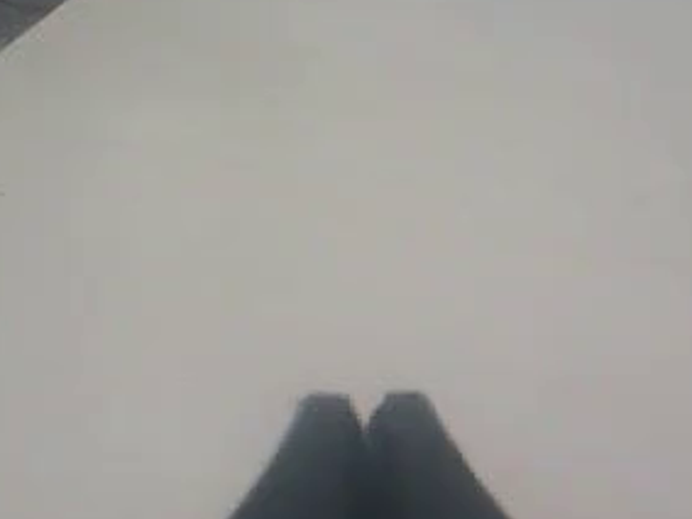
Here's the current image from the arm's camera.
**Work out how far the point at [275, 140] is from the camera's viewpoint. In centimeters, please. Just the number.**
50.7

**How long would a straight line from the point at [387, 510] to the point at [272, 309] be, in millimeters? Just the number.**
326

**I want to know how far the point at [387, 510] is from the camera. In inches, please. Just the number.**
3.7

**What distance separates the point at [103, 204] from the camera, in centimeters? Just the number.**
47.0

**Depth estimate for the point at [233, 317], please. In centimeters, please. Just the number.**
41.6

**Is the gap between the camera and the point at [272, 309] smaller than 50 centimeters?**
yes

